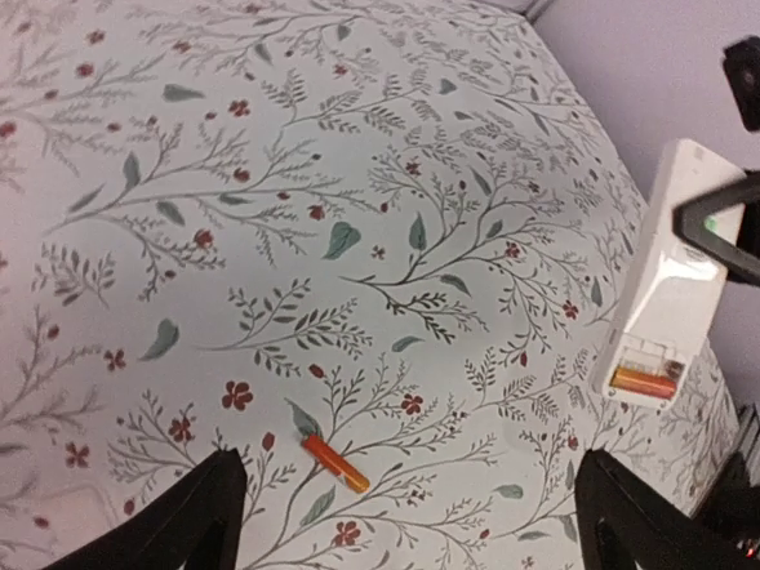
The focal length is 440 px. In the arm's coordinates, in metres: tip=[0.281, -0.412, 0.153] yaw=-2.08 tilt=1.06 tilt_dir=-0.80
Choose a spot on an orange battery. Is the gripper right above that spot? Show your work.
Orange battery: pixel (325, 454)
Going straight down, the gripper lands at: (283, 485)
Offset right in the image ≈ 0.021 m
Offset up in the image ≈ 0.018 m
Image right, in the arm's axes = (cos(yaw), sin(yaw)) = (cos(-2.08), sin(-2.08)) = (-0.487, -0.873)
Image up, in the arm's axes = (-sin(yaw), cos(yaw)) = (0.873, -0.487)
Move = offset right × image right + offset up × image up = 0.021 × (-0.487, -0.873) + 0.018 × (0.873, -0.487) = (0.005, -0.027) m
Target = tip + move = (0.281, -0.412) + (0.005, -0.027) = (0.286, -0.439) m
Length of the move = √(0.005² + (-0.027)²) = 0.027 m
Lined up (within 0.02 m)? 0.027 ≥ 0.02, so no
